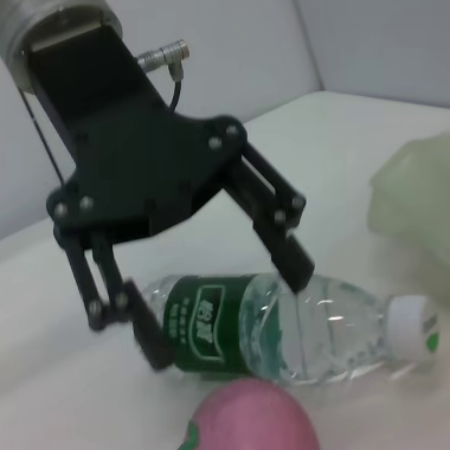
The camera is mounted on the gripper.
> Measure the white cap at pixel 411,316 to the bottle at pixel 245,325, straight line. Roughly is fine. Write numbers in words.
Nine centimetres
> From where this photo was taken, how far away is the bottle? Roughly is fine. Write numbers in words.
Thirty-nine centimetres
> Is the white cap at pixel 411,316 small enough across to fit a 1 centimetre opening? (Y/N)
N
> How far away from the viewer does the white cap at pixel 411,316 sit? Roughly is fine. Write numbers in words.
Thirty-six centimetres
